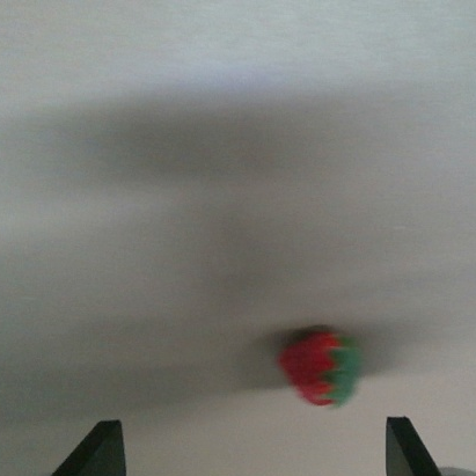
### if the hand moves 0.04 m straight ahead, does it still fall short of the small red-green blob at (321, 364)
No.

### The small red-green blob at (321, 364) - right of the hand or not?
Yes.

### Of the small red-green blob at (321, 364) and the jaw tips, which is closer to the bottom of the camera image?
The jaw tips.

